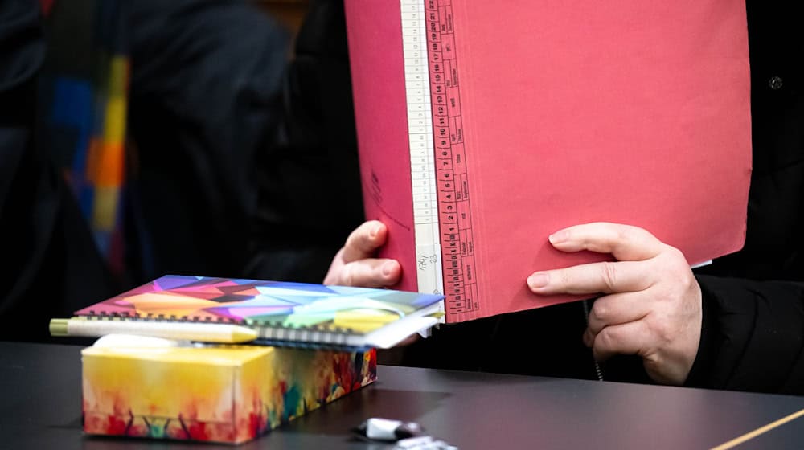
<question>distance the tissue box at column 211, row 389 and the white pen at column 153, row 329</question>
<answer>2.8 inches.</answer>
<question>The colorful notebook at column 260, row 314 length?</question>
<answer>9.3 inches.</answer>
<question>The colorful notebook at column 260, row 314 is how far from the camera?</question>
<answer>38.1 inches.</answer>
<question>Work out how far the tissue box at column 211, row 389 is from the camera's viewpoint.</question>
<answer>36.3 inches.</answer>
